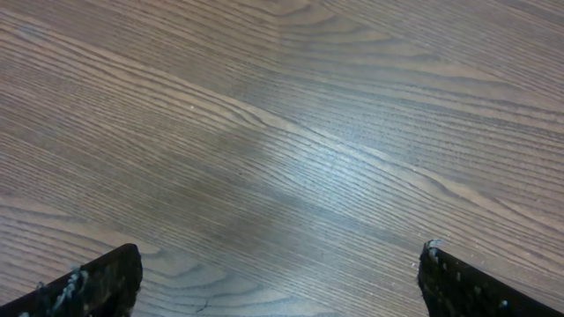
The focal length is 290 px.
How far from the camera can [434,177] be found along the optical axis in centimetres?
29.1

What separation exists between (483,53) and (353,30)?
0.142 metres

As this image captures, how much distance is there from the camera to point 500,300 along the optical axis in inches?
2.42

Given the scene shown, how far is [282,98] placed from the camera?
28.8cm

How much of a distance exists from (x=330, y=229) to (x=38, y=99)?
1.025 feet

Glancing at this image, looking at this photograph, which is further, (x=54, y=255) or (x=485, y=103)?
(x=485, y=103)

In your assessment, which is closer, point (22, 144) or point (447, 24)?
point (22, 144)

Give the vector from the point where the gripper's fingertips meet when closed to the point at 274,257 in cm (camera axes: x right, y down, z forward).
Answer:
(-0.7, 6.2, 18.3)

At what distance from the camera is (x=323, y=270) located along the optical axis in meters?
0.279

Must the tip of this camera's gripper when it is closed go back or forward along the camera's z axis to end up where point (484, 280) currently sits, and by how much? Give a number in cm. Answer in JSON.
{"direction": "back", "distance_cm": 2.7}

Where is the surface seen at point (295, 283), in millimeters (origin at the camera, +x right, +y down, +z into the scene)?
(12, 121, 277)

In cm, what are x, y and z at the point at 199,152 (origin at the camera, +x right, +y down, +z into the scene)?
(-8.2, -0.6, 28.0)

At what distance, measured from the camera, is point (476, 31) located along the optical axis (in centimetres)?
30.3

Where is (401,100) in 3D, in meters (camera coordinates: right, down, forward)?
(0.122, -0.060, 0.294)

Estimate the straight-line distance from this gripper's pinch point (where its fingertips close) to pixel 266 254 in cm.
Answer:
19.2

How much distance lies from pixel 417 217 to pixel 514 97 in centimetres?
16.7

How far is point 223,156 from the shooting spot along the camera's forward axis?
0.281 meters

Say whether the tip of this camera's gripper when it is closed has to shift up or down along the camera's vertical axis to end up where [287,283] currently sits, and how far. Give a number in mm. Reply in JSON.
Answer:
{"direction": "down", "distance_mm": 87}

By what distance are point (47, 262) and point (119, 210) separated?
8.2 cm

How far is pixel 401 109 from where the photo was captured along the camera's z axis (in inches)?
11.55

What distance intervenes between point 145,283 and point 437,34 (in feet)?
1.271

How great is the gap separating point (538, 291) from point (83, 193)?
464mm

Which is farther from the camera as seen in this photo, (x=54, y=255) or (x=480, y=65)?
(x=480, y=65)

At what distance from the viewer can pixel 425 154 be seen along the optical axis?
0.957 ft

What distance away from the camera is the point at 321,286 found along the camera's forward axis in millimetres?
278
